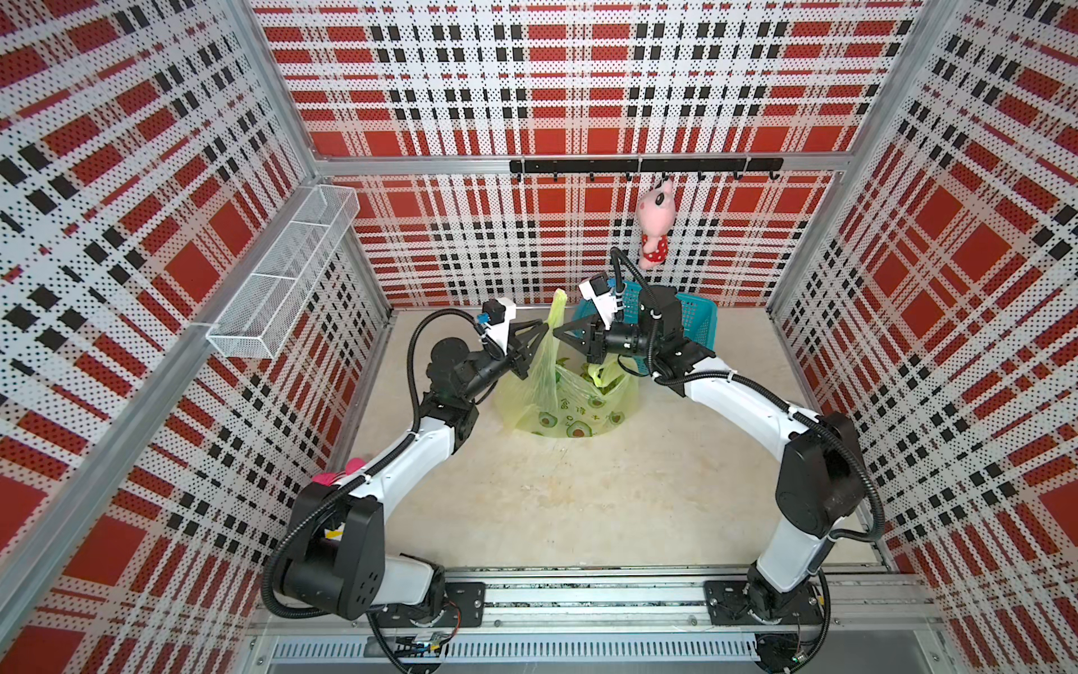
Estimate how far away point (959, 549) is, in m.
0.700
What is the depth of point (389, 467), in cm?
50.3
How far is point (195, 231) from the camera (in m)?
0.638
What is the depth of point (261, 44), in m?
0.741
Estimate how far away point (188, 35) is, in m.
0.633
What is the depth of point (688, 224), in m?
1.075
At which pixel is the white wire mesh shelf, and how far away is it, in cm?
(261, 314), 71.2 cm
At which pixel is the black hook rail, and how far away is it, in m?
(591, 166), 0.897 m
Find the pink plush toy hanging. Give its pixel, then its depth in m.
(656, 204), 0.920 m
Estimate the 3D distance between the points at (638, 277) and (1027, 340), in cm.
56.9
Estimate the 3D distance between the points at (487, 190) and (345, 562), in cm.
82.5
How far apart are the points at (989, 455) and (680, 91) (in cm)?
82.5
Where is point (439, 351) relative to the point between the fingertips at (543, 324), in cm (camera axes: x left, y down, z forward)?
15.0, 5.0, -14.0
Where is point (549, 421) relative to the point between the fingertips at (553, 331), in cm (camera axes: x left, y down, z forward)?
1.1, 18.9, 12.7
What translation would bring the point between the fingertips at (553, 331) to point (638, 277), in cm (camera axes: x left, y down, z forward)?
-12.3, -7.0, -18.1
